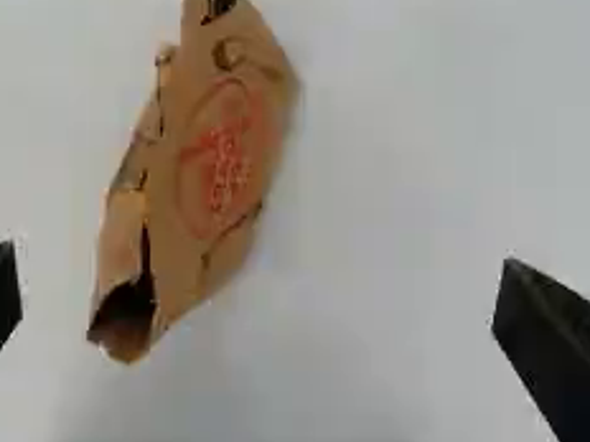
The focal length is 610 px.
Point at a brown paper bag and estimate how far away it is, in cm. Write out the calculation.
Pixel: (207, 146)
Opposite edges: (128, 361), (254, 9)
Size in pixels = √((254 - 128)² + (361 - 9)²) = 374 px
True size ≈ 34.1 cm
Distance from the camera = focal length × true size / size in pixels = 610 × 34.1 / 374 = 55.6 cm
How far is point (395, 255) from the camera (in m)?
0.84
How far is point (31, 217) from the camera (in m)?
0.85
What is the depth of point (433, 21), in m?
0.87
